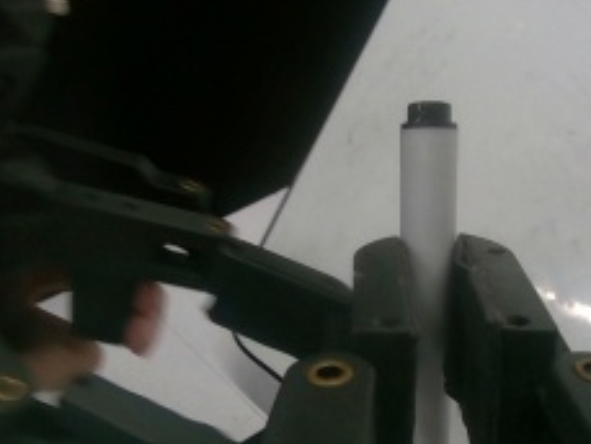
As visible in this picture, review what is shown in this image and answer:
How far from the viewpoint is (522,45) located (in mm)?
269

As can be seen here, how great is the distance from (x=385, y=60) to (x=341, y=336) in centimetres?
28.7

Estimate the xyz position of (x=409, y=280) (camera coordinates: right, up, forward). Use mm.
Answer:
(19, -9, 89)

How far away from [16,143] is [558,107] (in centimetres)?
20.9

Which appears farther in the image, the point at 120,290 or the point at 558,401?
the point at 120,290

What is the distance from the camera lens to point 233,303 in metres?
0.156

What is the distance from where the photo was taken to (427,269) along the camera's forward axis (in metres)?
0.098

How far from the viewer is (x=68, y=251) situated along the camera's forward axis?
0.159 m

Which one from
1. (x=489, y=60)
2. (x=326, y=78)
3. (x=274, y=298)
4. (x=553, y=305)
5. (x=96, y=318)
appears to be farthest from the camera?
(x=326, y=78)

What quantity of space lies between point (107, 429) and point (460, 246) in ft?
0.211

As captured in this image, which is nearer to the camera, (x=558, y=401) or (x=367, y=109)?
(x=558, y=401)

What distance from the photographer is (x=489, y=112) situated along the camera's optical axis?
26.7cm

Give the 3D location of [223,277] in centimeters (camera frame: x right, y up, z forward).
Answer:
(-1.9, -1.5, 15.5)

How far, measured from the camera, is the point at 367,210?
0.988 feet

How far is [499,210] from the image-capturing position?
0.791ft

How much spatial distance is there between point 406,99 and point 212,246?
19.2 centimetres

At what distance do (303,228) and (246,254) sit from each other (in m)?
0.182

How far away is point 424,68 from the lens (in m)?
0.313

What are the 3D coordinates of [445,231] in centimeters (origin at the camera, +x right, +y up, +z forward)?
(2.6, -0.2, 9.5)

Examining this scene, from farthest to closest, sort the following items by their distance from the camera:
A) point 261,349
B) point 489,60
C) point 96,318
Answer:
point 261,349, point 489,60, point 96,318

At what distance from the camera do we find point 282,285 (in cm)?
14.7

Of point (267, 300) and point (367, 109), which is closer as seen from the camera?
point (267, 300)

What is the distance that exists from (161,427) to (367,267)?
0.132ft
